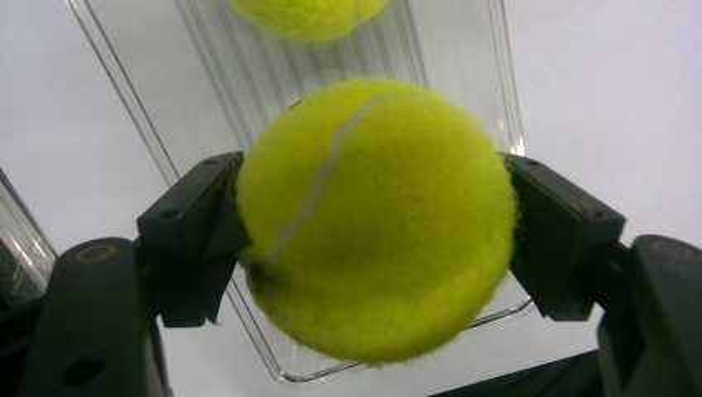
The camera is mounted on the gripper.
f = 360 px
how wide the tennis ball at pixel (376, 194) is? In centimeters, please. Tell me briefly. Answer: The tennis ball at pixel (376, 194) is roughly 6.4 centimeters across.
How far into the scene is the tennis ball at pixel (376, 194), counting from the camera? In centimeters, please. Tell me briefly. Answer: Measured from the camera, the tennis ball at pixel (376, 194) is 7.5 centimeters away.
